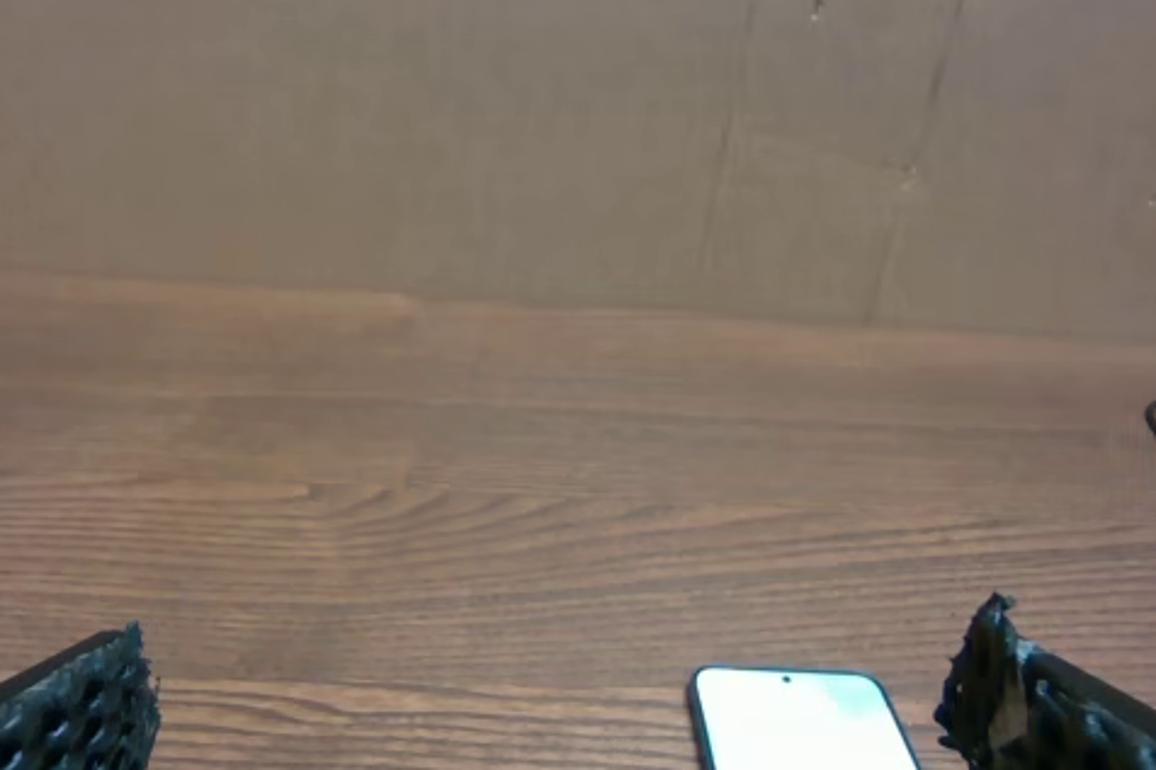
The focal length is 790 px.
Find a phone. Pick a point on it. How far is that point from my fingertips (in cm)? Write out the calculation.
Where the fingertips would meet: at (521, 676), depth: about 9.5 cm
Phone: at (805, 746), depth: about 28.1 cm
Forward = object depth - fingertip depth = 28.1 - 9.5 = 18.6 cm
Right of the fingertips: about 10.0 cm
Down from the fingertips: about 9.2 cm
Distance = sqrt(forward^2 + right^2 + down^2) = sqrt(18.6^2 + 10.0^2 + 9.2^2) = 23.0 cm
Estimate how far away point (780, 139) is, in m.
0.572
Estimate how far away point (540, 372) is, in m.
0.521
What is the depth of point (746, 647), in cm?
32.8
